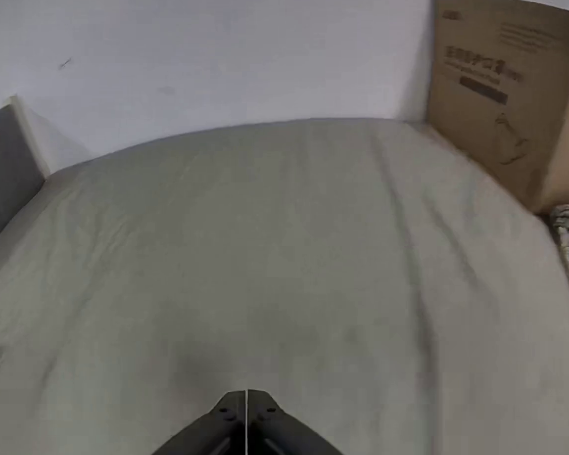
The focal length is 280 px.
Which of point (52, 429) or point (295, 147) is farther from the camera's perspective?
point (295, 147)

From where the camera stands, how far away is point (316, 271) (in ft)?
1.252

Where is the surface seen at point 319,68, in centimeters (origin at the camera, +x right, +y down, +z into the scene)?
(12.8, -53.3, 85.7)

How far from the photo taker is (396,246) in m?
0.419

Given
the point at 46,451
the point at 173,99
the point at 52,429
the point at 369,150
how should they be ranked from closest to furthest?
1. the point at 46,451
2. the point at 52,429
3. the point at 369,150
4. the point at 173,99

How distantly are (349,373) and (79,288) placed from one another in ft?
1.385

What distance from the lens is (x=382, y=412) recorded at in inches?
8.99

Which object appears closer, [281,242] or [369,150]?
[281,242]

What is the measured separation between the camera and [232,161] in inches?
26.88

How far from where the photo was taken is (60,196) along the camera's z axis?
0.671m

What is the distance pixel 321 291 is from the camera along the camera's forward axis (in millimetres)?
354

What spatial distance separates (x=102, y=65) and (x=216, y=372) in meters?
1.013

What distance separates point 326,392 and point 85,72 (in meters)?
1.128

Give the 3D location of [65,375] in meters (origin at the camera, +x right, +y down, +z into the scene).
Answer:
(-0.277, 0.178, 0.246)

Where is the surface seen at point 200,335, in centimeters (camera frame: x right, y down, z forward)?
(-9.9, 12.6, 30.4)

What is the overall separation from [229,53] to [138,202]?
57.7 cm

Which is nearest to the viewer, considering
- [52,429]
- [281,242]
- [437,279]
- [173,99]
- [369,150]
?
[52,429]

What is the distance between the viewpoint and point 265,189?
559 millimetres

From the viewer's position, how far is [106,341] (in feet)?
0.956

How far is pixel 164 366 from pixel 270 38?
92.5 cm

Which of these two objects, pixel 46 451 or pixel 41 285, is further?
pixel 41 285

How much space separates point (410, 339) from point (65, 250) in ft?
2.047

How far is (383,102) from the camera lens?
942mm
